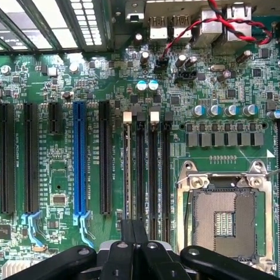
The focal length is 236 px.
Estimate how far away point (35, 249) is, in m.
0.194
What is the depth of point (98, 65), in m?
0.197
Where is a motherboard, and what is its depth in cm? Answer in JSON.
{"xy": [60, 190], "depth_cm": 19.7}
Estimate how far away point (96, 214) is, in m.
0.195
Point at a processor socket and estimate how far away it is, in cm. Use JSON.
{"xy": [224, 224], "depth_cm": 19.0}
